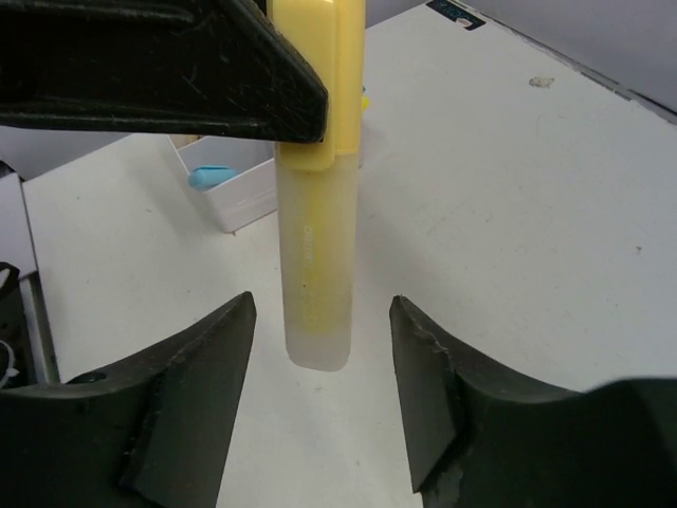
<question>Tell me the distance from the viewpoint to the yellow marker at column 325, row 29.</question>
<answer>92 mm</answer>
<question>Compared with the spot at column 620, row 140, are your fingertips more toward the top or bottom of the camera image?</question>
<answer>bottom</answer>
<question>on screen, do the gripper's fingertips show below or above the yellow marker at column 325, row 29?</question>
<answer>below</answer>
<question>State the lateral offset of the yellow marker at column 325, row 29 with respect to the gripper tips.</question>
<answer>right: 3 mm</answer>
